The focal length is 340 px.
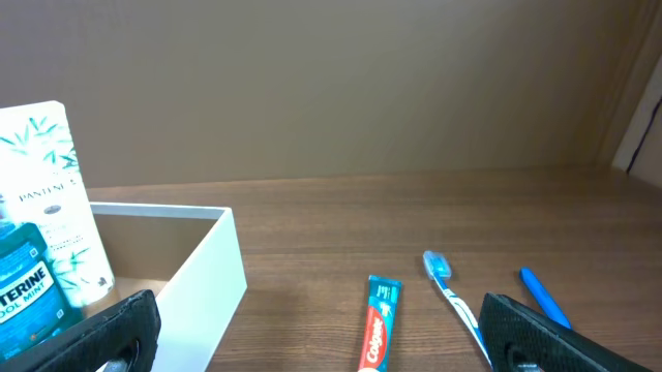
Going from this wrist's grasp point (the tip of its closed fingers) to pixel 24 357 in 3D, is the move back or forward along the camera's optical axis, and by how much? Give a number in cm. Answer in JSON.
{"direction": "back", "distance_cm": 3.6}

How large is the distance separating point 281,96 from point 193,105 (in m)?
0.150

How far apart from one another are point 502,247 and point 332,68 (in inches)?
14.32

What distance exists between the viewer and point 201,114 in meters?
0.574

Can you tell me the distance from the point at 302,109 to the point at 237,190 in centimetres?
18.4

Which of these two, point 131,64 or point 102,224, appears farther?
point 131,64

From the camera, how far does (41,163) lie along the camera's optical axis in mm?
273

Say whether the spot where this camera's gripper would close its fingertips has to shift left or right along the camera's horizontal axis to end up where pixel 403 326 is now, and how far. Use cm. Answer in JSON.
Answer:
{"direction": "right", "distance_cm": 7.2}

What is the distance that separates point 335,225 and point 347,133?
0.634ft

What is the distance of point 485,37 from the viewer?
1.738 feet

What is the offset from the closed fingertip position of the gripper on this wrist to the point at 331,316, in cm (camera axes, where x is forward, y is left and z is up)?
(23.4, -0.4, -9.5)

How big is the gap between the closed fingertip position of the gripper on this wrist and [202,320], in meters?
0.218

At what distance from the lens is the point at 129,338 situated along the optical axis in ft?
0.262

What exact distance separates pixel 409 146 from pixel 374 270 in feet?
0.969

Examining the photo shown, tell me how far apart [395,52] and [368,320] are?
16.36 inches

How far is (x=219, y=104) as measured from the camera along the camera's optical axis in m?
0.568

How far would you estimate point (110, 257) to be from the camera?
37.9 centimetres

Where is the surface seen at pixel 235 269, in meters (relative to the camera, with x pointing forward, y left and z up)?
(0.337, 0.093, -0.085)

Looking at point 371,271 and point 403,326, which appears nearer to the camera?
point 403,326

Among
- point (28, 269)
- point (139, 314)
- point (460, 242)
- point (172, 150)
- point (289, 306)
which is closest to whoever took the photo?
point (139, 314)

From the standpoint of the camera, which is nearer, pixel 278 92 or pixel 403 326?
pixel 403 326

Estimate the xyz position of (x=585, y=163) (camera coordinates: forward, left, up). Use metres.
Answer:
(0.634, -0.493, 0.040)

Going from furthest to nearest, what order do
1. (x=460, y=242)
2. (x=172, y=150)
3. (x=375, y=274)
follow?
(x=172, y=150), (x=460, y=242), (x=375, y=274)

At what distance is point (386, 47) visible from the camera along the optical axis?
532 millimetres

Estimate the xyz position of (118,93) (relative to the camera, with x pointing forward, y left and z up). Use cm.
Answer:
(55.4, 34.8, 15.2)

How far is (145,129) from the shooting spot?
0.584m

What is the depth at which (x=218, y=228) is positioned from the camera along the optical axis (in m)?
0.299
